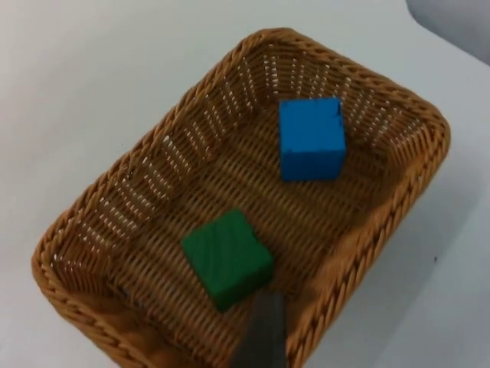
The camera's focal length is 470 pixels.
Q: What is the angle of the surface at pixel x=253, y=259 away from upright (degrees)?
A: 89°
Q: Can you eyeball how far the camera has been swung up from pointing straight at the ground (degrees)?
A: 29°
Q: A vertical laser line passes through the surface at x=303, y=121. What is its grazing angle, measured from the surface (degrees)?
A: 88°
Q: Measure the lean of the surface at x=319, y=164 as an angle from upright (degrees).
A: 3°
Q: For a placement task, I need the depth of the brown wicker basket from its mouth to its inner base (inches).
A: 2 inches
